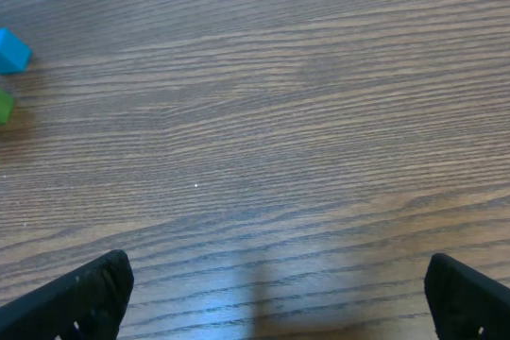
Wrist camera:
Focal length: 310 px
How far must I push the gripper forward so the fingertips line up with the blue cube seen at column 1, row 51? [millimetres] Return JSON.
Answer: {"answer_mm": 214}
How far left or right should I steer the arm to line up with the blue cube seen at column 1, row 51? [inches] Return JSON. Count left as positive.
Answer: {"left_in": 9.8}
